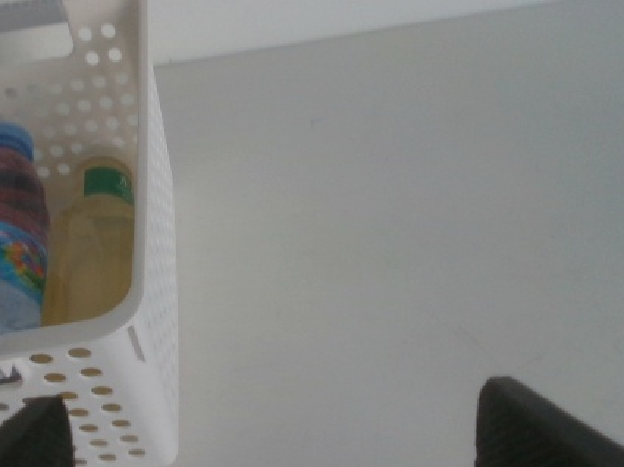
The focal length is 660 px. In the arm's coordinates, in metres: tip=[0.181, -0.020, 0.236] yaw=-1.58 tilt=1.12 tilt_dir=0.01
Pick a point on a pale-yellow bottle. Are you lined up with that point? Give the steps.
Pale-yellow bottle: at (90, 251)
Where the gripper would land if lowered straight down: below the image
Offset right in the image ≈ -0.115 m
Offset up in the image ≈ 0.223 m
Image right, in the arm's axes = (cos(yaw), sin(yaw)) = (cos(-1.58), sin(-1.58)) = (-0.009, -1.000)
Image up, in the arm's axes = (-sin(yaw), cos(yaw)) = (1.000, -0.009)
Move = offset right * image right + offset up * image up = -0.115 * (-0.009, -1.000) + 0.223 * (1.000, -0.009) = (0.224, 0.113) m
Target = tip + move = (0.181, -0.020) + (0.224, 0.113) = (0.405, 0.093) m
Length of the move = sqrt(0.224^2 + 0.113^2) = 0.251 m
Lined up (within 0.02 m)? 0.251 >= 0.02, so no
